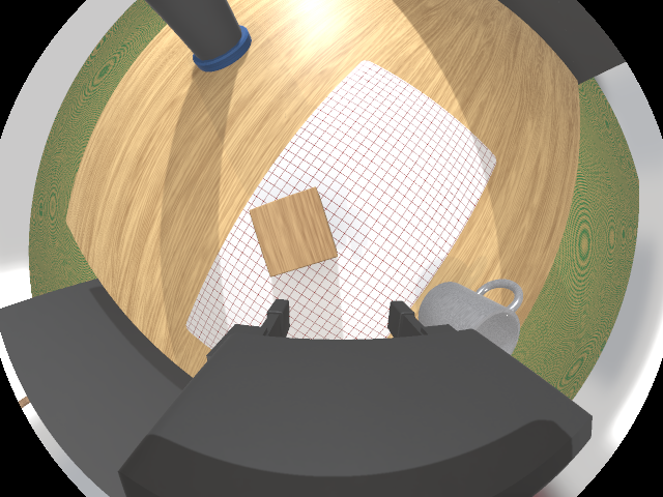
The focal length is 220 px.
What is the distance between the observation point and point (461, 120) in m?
0.209

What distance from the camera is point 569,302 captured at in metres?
0.987

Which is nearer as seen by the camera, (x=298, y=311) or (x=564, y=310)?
(x=298, y=311)

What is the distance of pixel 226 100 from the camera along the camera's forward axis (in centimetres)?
20.8

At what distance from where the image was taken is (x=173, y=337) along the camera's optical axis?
24.2 centimetres

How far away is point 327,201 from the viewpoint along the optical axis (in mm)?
222

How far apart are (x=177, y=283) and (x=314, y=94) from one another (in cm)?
29.0

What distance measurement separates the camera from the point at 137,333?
0.400m

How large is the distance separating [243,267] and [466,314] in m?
0.229

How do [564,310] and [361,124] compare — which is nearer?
[361,124]

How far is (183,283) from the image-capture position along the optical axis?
233 mm

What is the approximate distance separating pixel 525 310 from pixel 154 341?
23.26 inches

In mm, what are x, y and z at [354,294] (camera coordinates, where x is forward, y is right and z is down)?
(232, 25, 50)

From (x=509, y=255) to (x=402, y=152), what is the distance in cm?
20.0

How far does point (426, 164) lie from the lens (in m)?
0.216

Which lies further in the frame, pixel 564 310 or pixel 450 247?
pixel 564 310

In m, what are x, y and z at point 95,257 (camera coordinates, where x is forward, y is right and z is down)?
(0.231, -0.438, 0.016)

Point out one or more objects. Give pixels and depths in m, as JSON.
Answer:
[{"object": "block", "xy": [293, 232], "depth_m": 0.167}, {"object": "mug", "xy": [474, 311], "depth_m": 0.150}]
